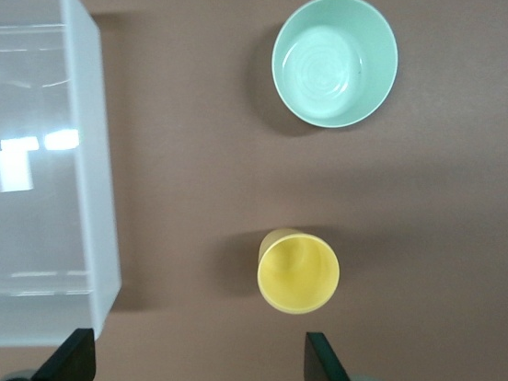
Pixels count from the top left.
The sideways correction needed to align the end effector with the yellow cup at column 298, row 263 is 0.098 metres right.
